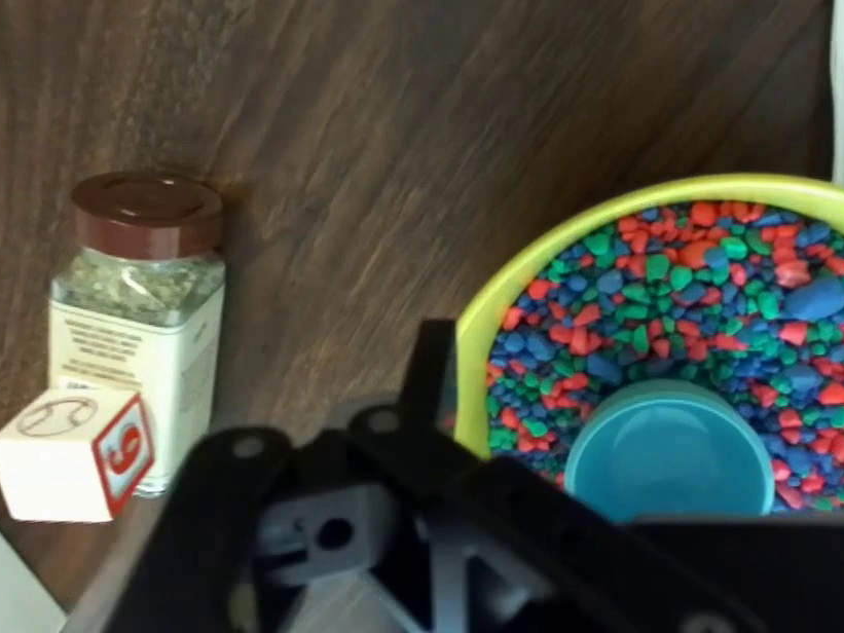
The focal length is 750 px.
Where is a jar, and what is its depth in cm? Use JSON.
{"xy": [138, 285], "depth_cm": 24.1}
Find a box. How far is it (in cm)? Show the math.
Position in the image: (74, 446)
Edges: (70, 391), (73, 521)
Span in the image = √((73 - 70)² + (521 - 391)²) = 130 px
Physical span ≈ 4.0 cm
Depth = focal length × physical span / span in the image = 750 × 4.0 / 130 = 23.1 cm
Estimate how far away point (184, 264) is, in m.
0.247
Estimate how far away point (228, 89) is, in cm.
25.2
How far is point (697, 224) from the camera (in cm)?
23.2
